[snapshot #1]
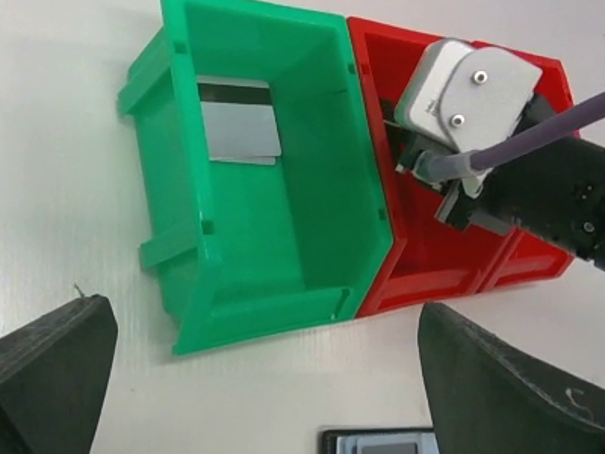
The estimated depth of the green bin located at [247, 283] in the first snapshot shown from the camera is 36 cm.
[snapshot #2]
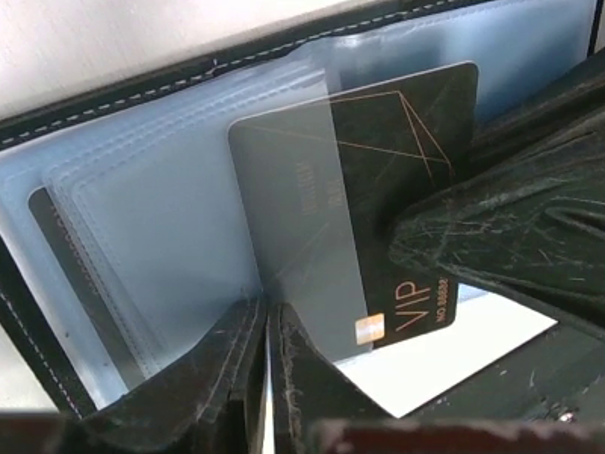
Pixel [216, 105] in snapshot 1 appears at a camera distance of 37 cm.
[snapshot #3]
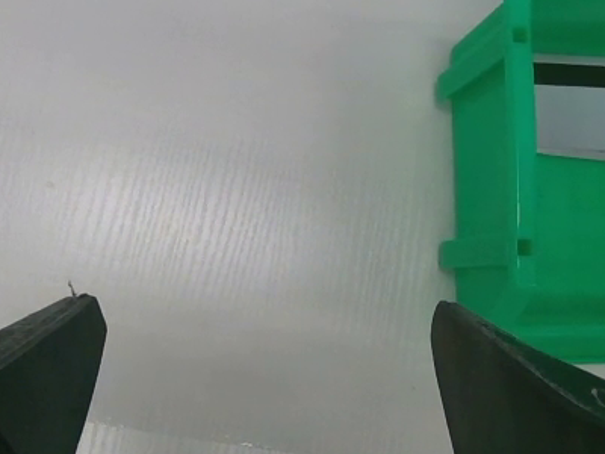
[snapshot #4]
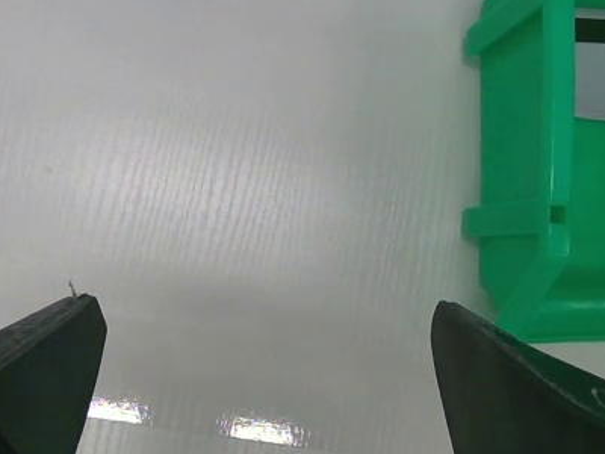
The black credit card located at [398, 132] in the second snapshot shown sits 13 cm from the camera.
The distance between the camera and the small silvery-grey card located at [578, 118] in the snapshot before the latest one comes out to 34 cm.
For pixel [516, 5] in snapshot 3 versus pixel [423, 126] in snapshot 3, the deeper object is pixel [423, 126] in snapshot 3.
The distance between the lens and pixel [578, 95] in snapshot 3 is 34 cm.
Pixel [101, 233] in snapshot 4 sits 27 cm from the camera.
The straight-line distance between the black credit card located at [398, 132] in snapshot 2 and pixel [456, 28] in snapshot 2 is 3 cm.
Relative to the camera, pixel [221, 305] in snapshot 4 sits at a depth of 28 cm.
